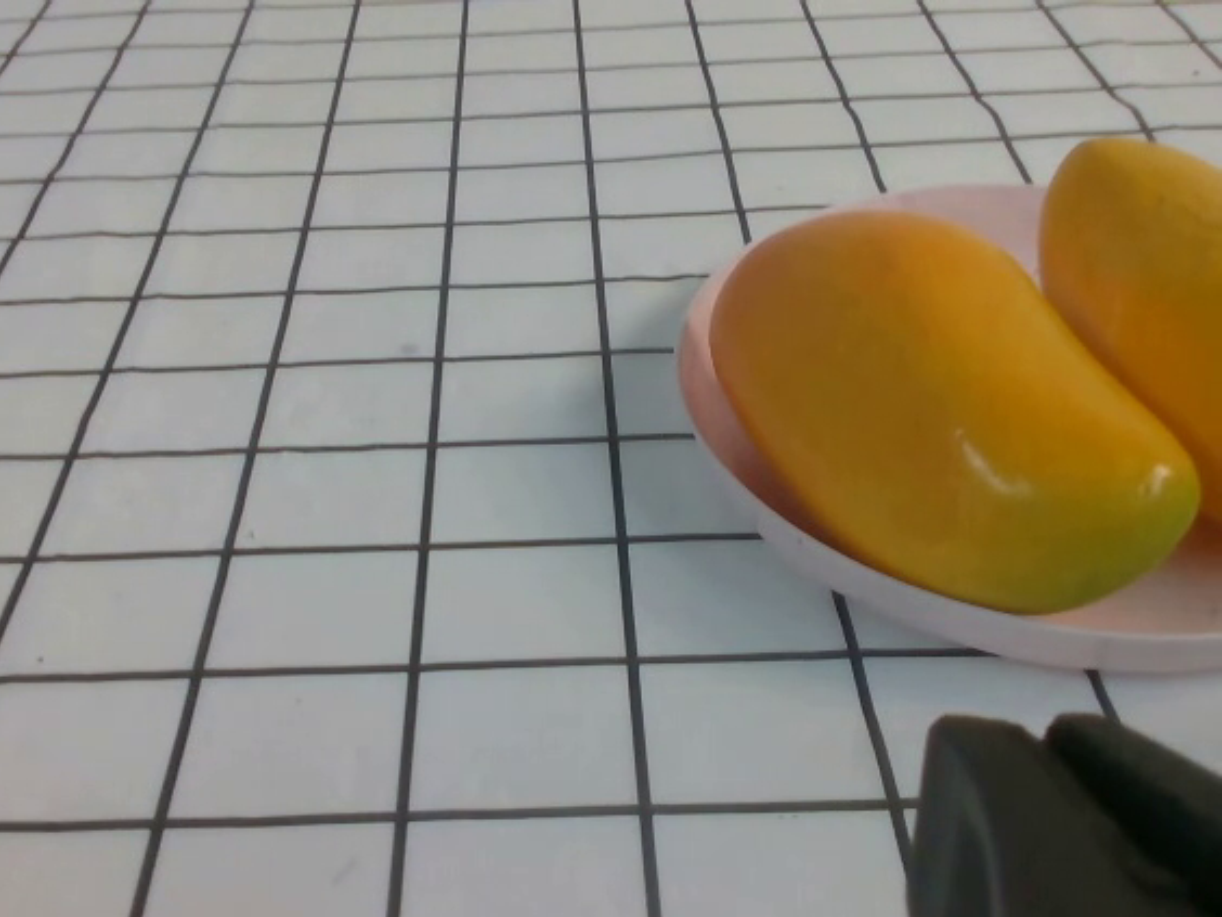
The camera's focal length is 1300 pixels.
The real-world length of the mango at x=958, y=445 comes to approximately 110 mm.
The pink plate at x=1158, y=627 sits 284 mm from the camera.
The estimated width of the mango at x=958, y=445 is 66 mm.
